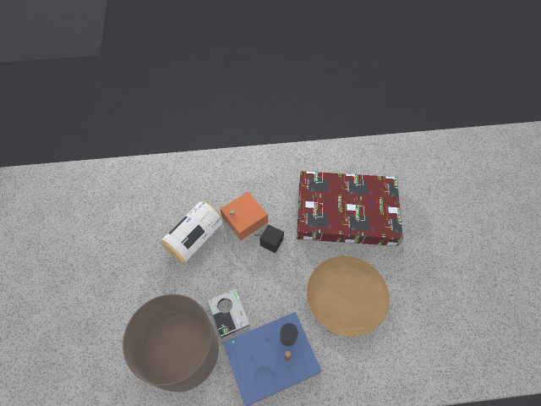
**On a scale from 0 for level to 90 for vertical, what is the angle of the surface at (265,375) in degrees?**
0

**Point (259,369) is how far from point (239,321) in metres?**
0.10

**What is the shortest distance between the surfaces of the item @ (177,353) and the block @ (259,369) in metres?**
0.01

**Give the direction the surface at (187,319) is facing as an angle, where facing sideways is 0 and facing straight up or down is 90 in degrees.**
89

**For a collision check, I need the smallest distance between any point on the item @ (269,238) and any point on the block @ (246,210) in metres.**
0.02

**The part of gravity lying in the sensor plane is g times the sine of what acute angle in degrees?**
30

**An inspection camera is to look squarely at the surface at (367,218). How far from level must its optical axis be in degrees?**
90

